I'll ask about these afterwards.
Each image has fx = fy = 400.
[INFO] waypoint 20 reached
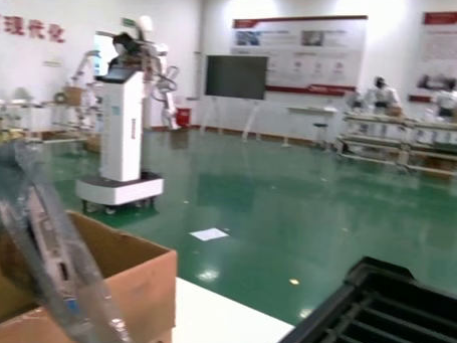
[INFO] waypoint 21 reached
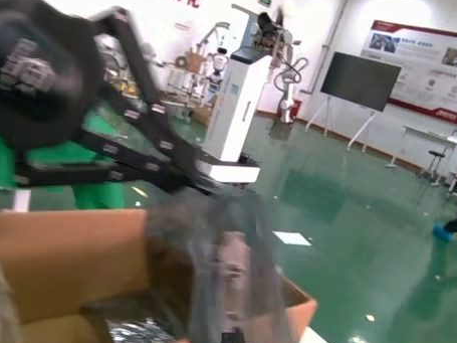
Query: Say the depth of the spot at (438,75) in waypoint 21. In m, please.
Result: 6.22 meters
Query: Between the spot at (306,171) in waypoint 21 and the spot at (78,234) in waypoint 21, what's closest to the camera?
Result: the spot at (78,234) in waypoint 21
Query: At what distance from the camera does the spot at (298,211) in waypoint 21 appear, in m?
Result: 3.48 meters
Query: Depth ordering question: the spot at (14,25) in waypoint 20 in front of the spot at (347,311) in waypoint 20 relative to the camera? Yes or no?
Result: no
